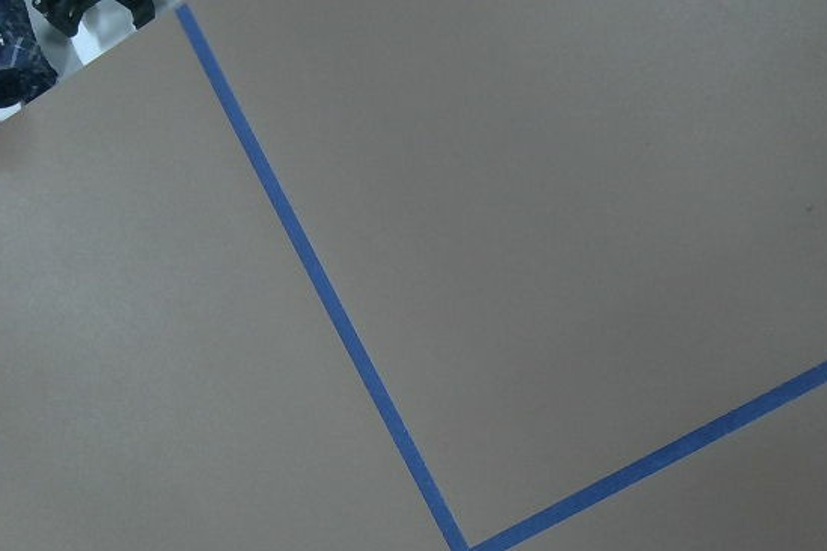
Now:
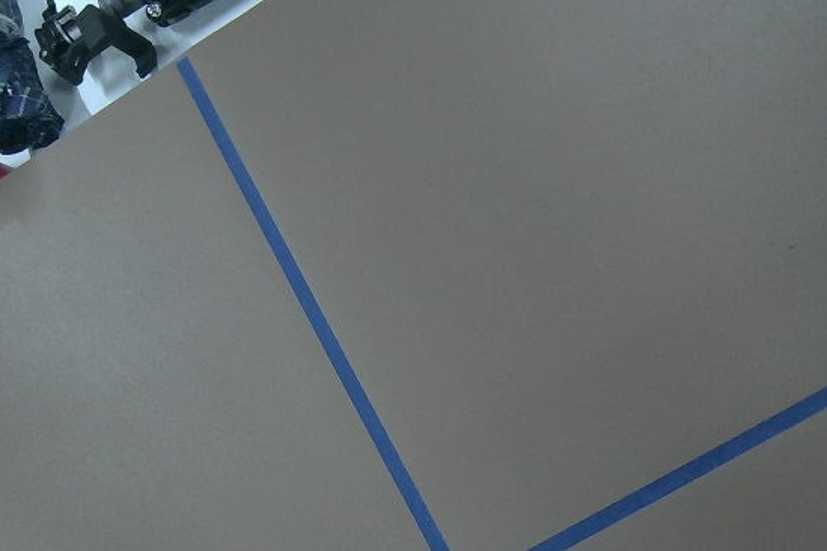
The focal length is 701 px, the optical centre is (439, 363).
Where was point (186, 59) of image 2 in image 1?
[185, 6]
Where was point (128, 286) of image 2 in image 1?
[123, 241]
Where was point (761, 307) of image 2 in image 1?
[778, 269]
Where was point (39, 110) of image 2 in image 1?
[32, 62]
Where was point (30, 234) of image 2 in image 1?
[22, 186]
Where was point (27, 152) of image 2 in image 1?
[19, 105]
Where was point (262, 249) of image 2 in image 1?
[262, 204]
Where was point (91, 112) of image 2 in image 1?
[84, 62]
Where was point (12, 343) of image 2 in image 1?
[2, 299]
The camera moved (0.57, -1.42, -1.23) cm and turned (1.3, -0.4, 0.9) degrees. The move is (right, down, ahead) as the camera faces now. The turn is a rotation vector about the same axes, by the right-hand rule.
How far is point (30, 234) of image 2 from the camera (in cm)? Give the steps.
Match in image 1: (22, 186)
Lens distortion: small
With the camera's turn undone = (22, 186) rotated by (-1.3, 0.4, -0.9) degrees = (28, 210)
Shift in y = 210 - 234 = -24 px
Pixels from centre = 210 - 363 = -153 px
Depth = (focal length * move down - pixels from centre * move ahead) / shift = (701 * (-1.42) - (-153) * (-1.23)) / (-24) = (-995.42 - 188.19) / (-24) = -1183.61 / (-24) = 49.3 cm
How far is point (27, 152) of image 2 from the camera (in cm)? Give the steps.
Match in image 1: (19, 105)
Lens distortion: small
With the camera's turn undone = (19, 105) rotated by (-1.3, 0.4, -0.9) degrees = (25, 130)
Shift in y = 130 - 152 = -22 px
Pixels from centre = 130 - 363 = -233 px
Depth = (focal length * move down - pixels from centre * move ahead) / shift = (701 * (-1.42) - (-233) * (-1.23)) / (-22) = (-995.42 - 286.59) / (-22) = -1282.01 / (-22) = 58.3 cm
